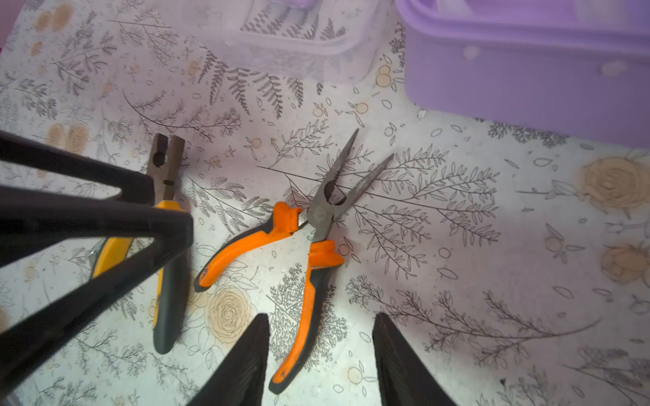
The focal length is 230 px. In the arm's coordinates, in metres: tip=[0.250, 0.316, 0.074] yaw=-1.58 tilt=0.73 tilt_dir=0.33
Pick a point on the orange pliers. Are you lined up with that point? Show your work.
Orange pliers: pixel (285, 222)
Going straight down, the gripper lands at: (344, 298)
Gap right in the picture ~ -0.033 m
Gap up in the picture ~ 0.047 m
Picture right, in the arm's axes = (cos(yaw), sin(yaw)) = (cos(-1.58), sin(-1.58)) = (-0.009, -1.000)
Picture up, in the arm's axes = (-sin(yaw), cos(yaw)) = (1.000, -0.009)
Move = gap right * picture right + gap up * picture up = -0.033 * (-0.009, -1.000) + 0.047 * (1.000, -0.009) = (0.047, 0.033) m
Target = tip + move = (0.250, 0.316) + (0.047, 0.033) = (0.297, 0.349) m
Length of the move = sqrt(0.047**2 + 0.033**2) = 0.057 m
Lined up (within 0.02 m)? 0.057 >= 0.02, so no
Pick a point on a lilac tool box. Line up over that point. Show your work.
Lilac tool box: pixel (515, 64)
Going straight down, the gripper lands at: (344, 298)
Gap right in the picture ~ 0.088 m
Gap up in the picture ~ 0.105 m
Picture right, in the arm's axes = (cos(yaw), sin(yaw)) = (cos(-1.58), sin(-1.58)) = (-0.009, -1.000)
Picture up, in the arm's axes = (-sin(yaw), cos(yaw)) = (1.000, -0.009)
Move = gap right * picture right + gap up * picture up = 0.088 * (-0.009, -1.000) + 0.105 * (1.000, -0.009) = (0.104, -0.089) m
Target = tip + move = (0.250, 0.316) + (0.104, -0.089) = (0.354, 0.227) m
Length of the move = sqrt(0.104**2 + (-0.089)**2) = 0.137 m
Lined up before moving (within 0.02 m)? 0.137 >= 0.02, so no
